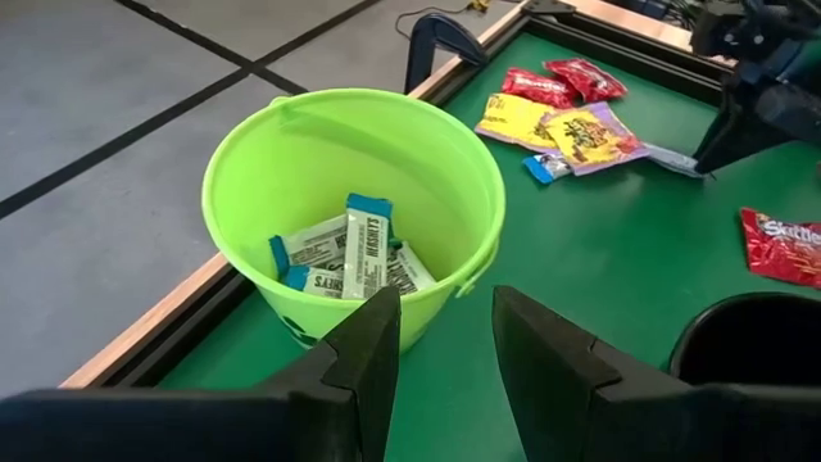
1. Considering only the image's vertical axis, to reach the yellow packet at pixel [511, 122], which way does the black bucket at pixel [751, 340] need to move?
up
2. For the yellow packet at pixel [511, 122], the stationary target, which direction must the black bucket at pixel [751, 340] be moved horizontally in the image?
left
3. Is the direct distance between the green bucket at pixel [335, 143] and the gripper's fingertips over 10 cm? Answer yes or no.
yes
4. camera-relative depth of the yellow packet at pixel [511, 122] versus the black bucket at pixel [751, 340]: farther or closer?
farther
